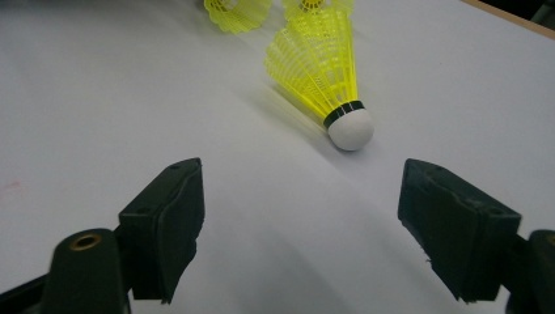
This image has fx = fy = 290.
Give me the depth of the surface at column 90, row 225. -> 0.133 m
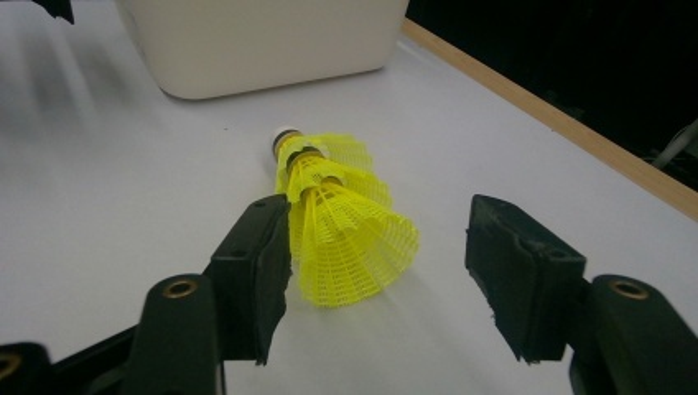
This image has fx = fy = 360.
Give me the depth of the surface at column 420, row 158. -> 0.296 m
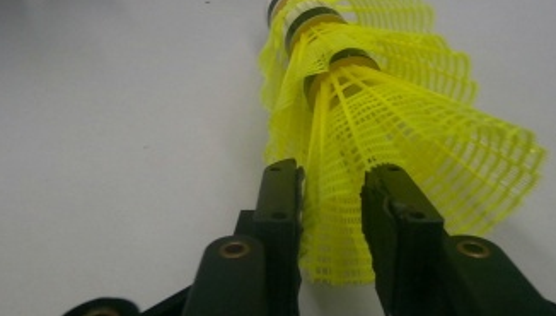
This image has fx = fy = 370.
Give me the depth of the surface at column 382, row 255. -> 0.076 m
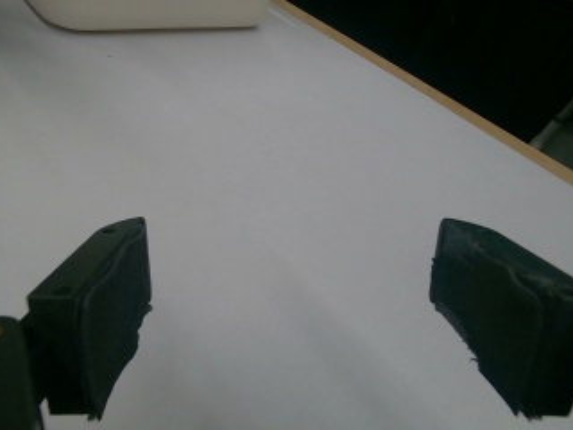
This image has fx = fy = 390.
Give me the depth of the surface at column 154, row 210. -> 0.202 m
